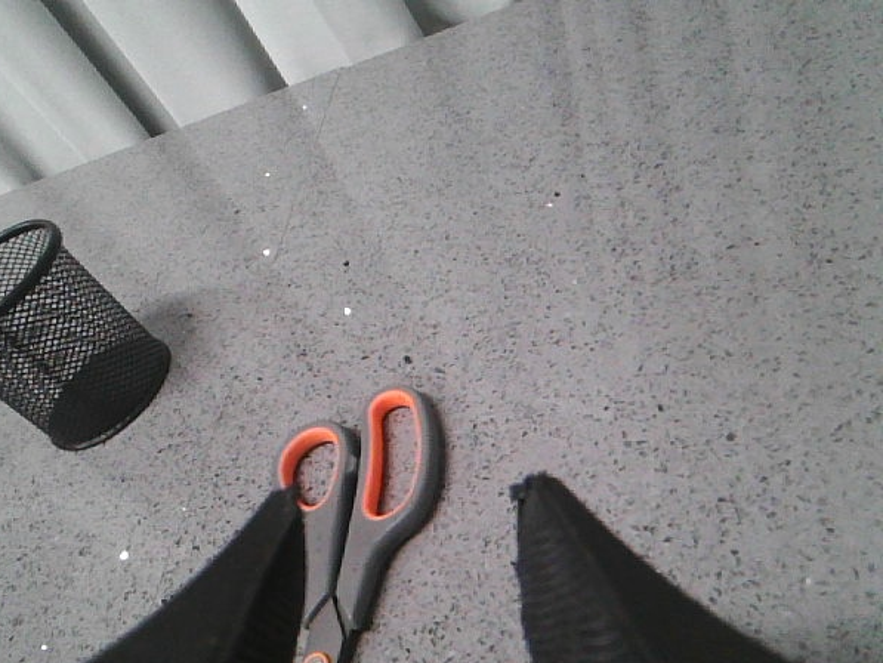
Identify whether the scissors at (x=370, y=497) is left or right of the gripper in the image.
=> Going by the photo, left.
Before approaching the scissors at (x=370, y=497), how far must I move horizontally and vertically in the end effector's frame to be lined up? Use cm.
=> Shift 1.6 cm left and 8.8 cm down.
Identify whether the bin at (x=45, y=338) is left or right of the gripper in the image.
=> Going by the photo, left.
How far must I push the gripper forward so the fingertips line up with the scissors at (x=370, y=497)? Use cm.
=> Approximately 14.8 cm.
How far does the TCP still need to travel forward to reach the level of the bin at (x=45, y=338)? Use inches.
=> 9.5 in more.
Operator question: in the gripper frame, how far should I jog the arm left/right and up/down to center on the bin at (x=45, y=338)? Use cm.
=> It's 18.0 cm left and 5.5 cm down in the gripper's frame.
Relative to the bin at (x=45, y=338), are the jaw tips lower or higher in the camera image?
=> The jaw tips are lower in the camera image.
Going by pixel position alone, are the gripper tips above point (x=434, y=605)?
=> Yes.
